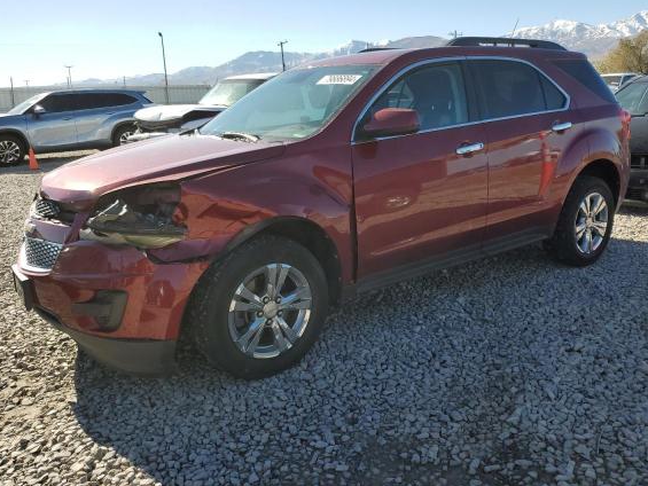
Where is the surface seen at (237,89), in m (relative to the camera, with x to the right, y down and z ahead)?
(-1.71, -3.05, 11.42)

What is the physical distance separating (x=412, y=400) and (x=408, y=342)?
2.26ft

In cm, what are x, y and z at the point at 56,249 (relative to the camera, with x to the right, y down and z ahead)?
(-135, 3, 291)

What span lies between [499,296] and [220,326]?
2.36m

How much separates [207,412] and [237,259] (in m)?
0.80

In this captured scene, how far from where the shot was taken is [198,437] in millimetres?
2768

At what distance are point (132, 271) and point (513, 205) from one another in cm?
287

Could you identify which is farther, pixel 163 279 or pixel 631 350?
pixel 631 350

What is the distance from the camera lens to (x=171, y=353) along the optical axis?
115 inches

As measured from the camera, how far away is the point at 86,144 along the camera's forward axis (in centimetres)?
1364

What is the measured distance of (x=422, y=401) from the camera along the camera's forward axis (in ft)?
9.88

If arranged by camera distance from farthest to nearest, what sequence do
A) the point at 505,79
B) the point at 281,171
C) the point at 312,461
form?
the point at 505,79
the point at 281,171
the point at 312,461

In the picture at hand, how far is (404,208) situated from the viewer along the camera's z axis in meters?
3.63

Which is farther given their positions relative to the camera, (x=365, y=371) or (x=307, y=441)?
(x=365, y=371)

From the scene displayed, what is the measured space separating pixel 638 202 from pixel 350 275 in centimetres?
492

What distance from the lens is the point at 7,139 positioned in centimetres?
1316

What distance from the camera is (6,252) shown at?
5.89 meters

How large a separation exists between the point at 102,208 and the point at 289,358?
1.30 m

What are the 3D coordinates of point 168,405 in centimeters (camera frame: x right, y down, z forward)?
(-82, 85, 304)

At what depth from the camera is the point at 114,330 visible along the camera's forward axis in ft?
9.25

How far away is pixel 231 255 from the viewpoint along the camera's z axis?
9.72 feet

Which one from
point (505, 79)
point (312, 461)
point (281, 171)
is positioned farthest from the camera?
point (505, 79)

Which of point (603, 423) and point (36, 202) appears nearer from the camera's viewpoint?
point (603, 423)
